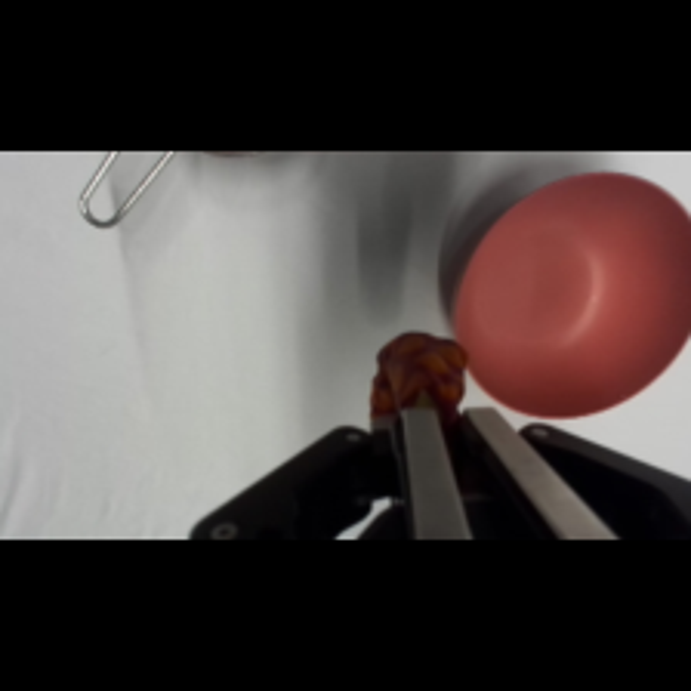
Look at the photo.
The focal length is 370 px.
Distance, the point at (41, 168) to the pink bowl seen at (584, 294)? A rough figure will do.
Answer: About 45 cm.
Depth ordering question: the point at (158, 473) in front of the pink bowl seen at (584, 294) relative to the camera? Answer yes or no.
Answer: No
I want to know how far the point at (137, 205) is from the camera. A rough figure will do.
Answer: Looks like 30 cm.
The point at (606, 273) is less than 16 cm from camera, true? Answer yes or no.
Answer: No
